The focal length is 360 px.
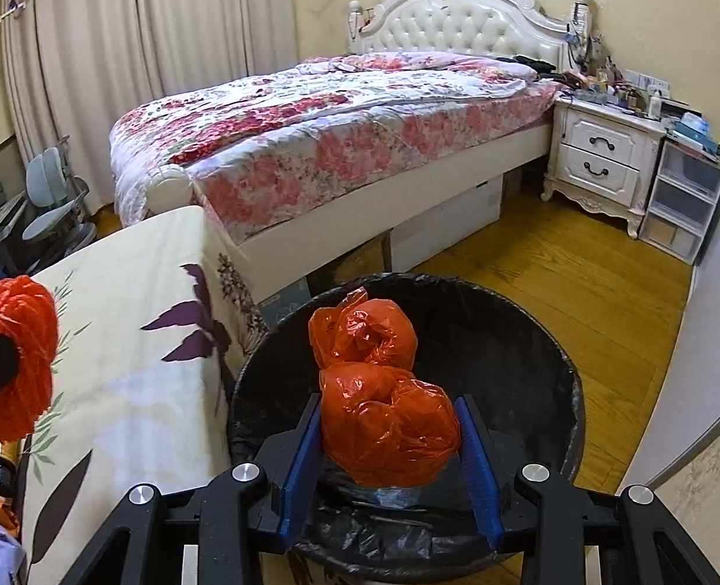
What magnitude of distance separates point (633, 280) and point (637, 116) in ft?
2.514

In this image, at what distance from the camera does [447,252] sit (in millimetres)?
1373

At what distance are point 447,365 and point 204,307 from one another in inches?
9.58

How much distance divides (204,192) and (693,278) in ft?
5.906

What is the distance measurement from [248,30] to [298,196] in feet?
8.915

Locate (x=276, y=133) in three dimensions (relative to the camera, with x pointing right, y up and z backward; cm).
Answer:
(-18.7, 34.8, -72.6)

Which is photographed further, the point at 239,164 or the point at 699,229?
the point at 699,229

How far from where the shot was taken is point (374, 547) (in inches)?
8.03

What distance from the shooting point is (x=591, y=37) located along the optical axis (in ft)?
4.097

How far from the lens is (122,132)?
1.415m

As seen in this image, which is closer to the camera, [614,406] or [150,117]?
[614,406]

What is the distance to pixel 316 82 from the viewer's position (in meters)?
1.236

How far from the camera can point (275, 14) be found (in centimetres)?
245.0

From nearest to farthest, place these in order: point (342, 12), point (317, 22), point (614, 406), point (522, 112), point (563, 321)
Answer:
point (614, 406) → point (563, 321) → point (522, 112) → point (342, 12) → point (317, 22)

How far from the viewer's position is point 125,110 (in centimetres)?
209.3

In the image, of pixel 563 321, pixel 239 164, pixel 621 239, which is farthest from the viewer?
pixel 621 239

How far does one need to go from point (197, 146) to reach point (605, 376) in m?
1.183

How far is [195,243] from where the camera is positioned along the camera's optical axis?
34.0 cm

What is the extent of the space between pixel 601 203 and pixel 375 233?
118.4cm

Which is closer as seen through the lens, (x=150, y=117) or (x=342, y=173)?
(x=342, y=173)

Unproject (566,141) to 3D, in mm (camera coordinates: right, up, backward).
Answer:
(948, 733, -1392)

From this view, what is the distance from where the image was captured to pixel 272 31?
8.284 ft

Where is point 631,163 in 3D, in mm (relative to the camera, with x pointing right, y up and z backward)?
(1174, 602, -1187)
